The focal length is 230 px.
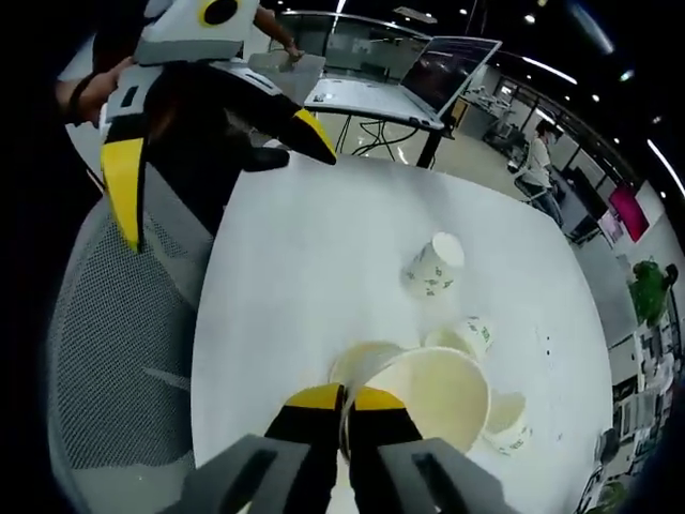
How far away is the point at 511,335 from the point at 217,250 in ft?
1.62

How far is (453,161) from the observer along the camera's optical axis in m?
2.35

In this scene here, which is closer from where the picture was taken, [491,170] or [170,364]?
[170,364]

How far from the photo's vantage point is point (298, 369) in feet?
0.75

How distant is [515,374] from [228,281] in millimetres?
463

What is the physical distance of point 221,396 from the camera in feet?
0.63

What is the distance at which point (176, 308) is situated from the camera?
22.4 cm

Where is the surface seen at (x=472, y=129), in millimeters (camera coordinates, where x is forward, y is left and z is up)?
(3289, -2593, 2919)

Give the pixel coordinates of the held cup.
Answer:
(428, 402)

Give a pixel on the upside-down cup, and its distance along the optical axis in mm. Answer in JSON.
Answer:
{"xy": [436, 265], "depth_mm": 249}

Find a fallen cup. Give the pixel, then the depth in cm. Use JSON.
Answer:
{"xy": [468, 334], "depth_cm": 21.8}

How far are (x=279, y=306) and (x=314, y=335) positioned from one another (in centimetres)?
5.4

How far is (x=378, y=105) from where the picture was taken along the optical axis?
13.68 inches

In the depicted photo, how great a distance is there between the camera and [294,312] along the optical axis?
26.3 cm

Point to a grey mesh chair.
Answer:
[118,353]

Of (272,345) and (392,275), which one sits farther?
(392,275)

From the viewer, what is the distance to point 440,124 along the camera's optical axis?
33.6 centimetres

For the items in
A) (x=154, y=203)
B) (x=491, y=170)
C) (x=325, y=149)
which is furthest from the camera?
(x=491, y=170)

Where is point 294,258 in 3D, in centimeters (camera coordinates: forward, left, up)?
(30.3, 6.6, 2.1)

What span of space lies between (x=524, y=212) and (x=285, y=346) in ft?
2.76

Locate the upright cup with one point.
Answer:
[359, 364]

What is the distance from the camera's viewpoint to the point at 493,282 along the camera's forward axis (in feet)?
1.18
